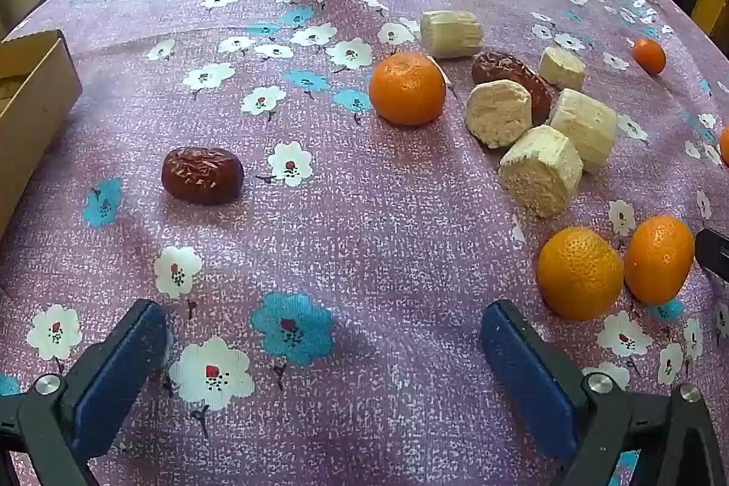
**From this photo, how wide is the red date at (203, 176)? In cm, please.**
2.1 cm

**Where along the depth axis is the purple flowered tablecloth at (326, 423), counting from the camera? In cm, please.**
8.8 cm

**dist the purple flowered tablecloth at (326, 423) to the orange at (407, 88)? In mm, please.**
127 mm

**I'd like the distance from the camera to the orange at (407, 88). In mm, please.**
149 mm

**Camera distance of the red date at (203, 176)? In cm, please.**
13.0 cm

